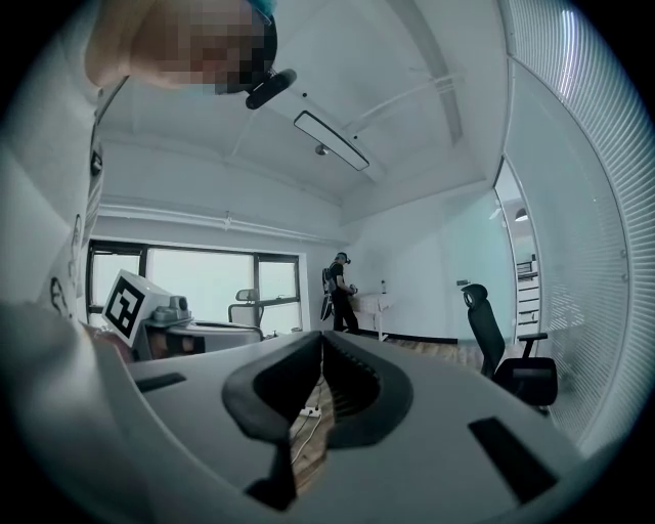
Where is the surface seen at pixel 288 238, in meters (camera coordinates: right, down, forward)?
(-0.730, -0.353, 2.884)

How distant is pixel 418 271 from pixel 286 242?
8.105ft

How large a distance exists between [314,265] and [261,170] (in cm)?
211.7

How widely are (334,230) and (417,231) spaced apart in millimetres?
1823

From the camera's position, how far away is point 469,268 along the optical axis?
73.51 inches

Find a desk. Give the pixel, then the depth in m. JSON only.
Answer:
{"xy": [370, 305], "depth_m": 2.461}

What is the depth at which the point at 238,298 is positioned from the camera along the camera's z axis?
200.9cm

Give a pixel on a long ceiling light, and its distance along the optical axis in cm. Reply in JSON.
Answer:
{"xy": [332, 141], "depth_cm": 160.2}

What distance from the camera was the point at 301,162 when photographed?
2554 mm

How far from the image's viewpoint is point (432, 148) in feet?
7.420

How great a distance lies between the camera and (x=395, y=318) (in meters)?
2.724

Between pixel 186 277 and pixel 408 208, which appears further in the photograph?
pixel 408 208

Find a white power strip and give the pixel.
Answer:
(311, 411)

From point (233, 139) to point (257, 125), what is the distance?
0.429m

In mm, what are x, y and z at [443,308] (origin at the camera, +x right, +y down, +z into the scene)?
(1936, 846, 2115)

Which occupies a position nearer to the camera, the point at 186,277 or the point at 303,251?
the point at 186,277

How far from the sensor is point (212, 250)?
7.160 ft

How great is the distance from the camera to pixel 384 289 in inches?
115.63

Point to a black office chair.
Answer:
(506,359)

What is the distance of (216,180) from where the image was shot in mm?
1888

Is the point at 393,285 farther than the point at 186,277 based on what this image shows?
Yes

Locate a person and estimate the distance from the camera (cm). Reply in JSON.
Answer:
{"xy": [336, 291], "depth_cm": 263.0}
